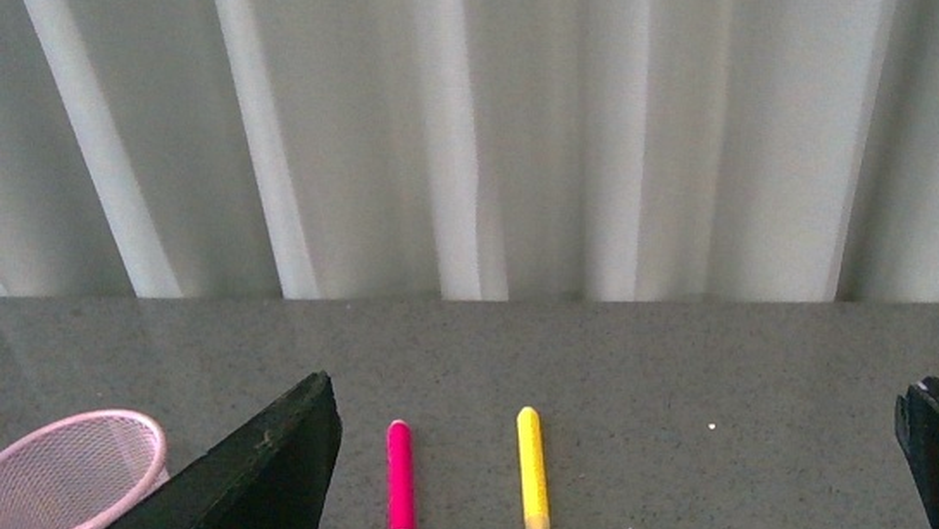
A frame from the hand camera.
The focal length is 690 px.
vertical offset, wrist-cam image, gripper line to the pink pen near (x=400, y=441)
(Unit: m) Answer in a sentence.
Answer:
In the end effector frame, the vertical misalignment between the approach axis and the pink pen is 0.29 metres down.
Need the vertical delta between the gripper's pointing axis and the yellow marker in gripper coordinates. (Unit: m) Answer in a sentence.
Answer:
In the wrist camera image, the vertical offset of the yellow marker from the gripper's pointing line is 0.29 metres down.
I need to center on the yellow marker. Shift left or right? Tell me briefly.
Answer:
The yellow marker is positioned to the gripper's left.
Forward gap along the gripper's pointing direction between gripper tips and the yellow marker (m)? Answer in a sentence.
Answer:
In the gripper's forward direction, the gap from the tips to the yellow marker measures 0.23 metres.
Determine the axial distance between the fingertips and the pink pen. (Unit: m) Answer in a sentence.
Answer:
The pink pen lies ahead of the gripper tips, along the gripper axis, by 0.27 metres.
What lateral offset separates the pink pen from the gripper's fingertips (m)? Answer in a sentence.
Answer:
The lateral move that lines the hand up with the pink pen is 0.11 metres to the left.
